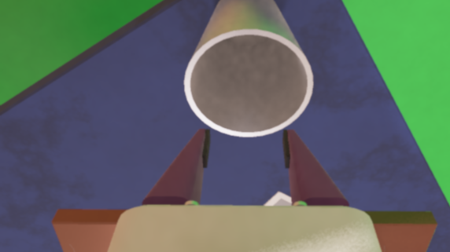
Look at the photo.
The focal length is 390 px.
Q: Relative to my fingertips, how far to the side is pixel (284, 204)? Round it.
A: 4 cm to the right.
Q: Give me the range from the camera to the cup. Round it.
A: 29 cm.
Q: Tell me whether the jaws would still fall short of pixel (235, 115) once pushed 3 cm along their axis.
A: Yep.
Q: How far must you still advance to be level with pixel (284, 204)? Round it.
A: 14 cm.
